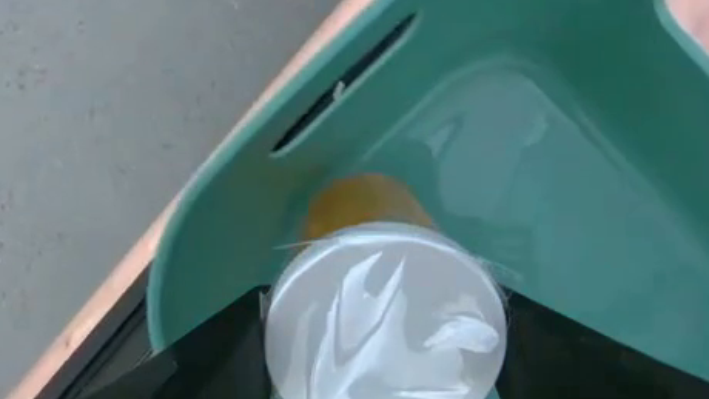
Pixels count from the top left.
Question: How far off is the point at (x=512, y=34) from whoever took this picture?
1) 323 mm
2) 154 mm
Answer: 2

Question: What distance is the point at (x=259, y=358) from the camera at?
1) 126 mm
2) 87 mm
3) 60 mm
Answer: 2

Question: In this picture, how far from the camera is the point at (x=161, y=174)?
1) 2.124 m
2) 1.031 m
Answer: 2

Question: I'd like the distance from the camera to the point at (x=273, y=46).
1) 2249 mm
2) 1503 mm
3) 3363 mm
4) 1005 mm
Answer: 4

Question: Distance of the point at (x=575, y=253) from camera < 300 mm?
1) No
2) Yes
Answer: 2

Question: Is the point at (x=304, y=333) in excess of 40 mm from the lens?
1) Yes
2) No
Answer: 1

